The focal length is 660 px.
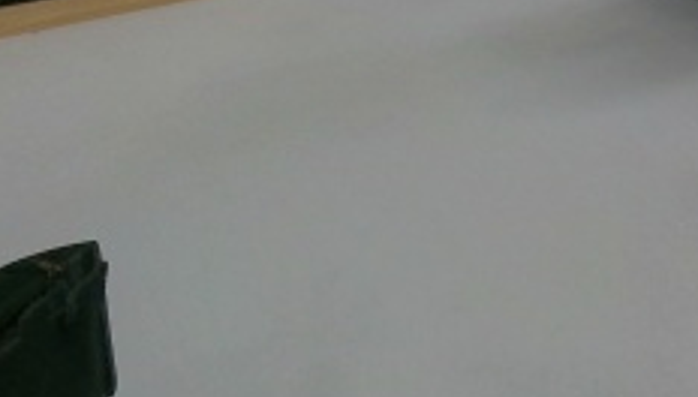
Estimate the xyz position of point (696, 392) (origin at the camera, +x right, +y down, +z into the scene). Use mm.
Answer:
(104, 58, 187)

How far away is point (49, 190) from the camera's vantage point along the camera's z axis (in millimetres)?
261

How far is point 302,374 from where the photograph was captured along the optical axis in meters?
0.192

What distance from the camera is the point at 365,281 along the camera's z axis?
0.223 metres

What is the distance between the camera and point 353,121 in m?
0.303

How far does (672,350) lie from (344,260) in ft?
0.366

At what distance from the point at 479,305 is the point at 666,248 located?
0.079 m

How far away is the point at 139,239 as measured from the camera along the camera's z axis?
0.784 feet

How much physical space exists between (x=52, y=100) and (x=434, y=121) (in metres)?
0.180

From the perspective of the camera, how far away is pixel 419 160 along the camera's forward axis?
279 millimetres

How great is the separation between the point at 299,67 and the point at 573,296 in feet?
0.624

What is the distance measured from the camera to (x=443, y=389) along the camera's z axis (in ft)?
0.619

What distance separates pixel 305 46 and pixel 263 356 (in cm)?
21.0

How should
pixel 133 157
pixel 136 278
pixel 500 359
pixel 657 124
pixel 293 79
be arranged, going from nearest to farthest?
pixel 500 359 < pixel 136 278 < pixel 133 157 < pixel 657 124 < pixel 293 79

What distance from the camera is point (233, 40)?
0.368 metres

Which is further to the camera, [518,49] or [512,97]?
[518,49]

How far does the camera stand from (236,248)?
23.6cm

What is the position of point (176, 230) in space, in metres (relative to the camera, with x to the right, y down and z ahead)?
(-0.064, 0.012, 0.243)

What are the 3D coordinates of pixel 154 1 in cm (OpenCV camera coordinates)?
(-12.9, -13.0, 44.9)

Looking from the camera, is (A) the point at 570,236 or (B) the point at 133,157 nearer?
(A) the point at 570,236

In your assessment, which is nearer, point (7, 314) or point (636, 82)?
point (7, 314)

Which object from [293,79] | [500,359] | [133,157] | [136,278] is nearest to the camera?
[500,359]

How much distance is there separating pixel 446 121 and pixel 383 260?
0.098 meters
